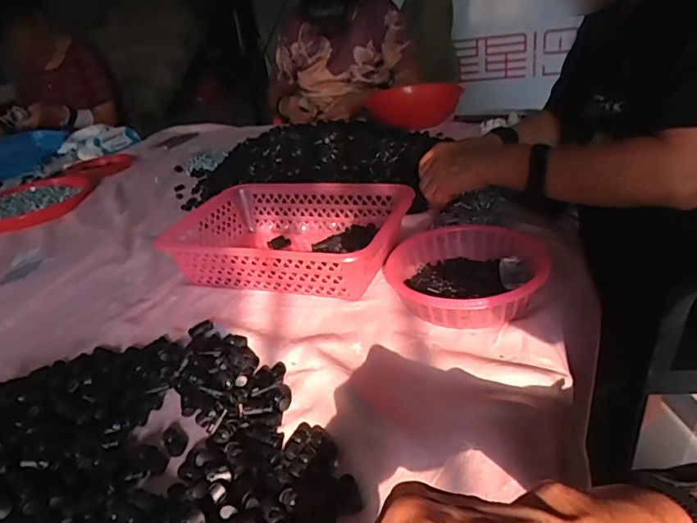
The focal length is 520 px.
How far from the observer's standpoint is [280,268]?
1.974 ft

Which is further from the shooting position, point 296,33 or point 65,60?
point 65,60

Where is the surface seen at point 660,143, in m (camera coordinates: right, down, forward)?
(0.345, -0.130, 0.571)

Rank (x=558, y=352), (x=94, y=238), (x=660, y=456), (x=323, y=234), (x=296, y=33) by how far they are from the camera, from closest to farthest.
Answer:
(x=558, y=352) → (x=323, y=234) → (x=94, y=238) → (x=660, y=456) → (x=296, y=33)

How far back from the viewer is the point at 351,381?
47.2 cm

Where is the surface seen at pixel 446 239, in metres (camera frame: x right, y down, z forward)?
(0.123, -0.027, 0.648)

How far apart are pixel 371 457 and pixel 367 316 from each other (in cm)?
18.8

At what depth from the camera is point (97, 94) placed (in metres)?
1.55

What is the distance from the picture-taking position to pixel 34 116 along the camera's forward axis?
1374 mm

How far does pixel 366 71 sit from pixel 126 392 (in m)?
1.10

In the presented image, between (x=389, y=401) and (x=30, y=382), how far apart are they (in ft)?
1.08

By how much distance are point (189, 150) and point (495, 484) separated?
1162mm

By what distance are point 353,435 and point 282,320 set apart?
0.644 feet

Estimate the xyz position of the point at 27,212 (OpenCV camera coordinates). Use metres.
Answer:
(-0.609, -0.093, 0.980)

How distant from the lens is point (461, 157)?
2.374 feet

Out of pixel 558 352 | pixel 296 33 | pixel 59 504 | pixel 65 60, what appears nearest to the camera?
pixel 59 504

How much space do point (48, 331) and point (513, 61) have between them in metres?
1.92

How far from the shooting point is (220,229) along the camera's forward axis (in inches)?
29.78

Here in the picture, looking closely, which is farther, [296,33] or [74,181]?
[296,33]

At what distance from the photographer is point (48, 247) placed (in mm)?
855

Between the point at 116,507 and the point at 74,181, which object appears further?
the point at 74,181

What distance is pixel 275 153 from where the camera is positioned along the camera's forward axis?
35.38 inches

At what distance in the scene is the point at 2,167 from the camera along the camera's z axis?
1257 mm
